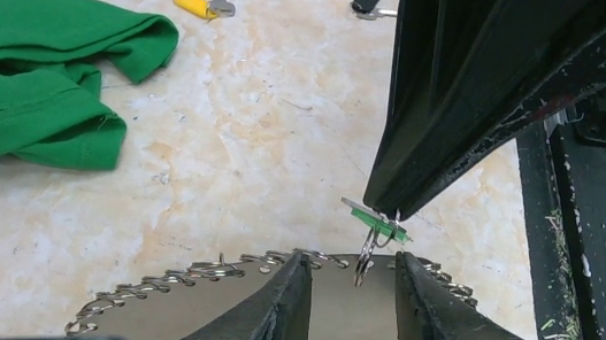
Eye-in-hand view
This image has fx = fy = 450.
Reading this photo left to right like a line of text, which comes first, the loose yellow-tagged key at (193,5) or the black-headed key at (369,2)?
The loose yellow-tagged key
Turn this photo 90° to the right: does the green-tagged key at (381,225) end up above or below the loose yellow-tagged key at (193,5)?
Below
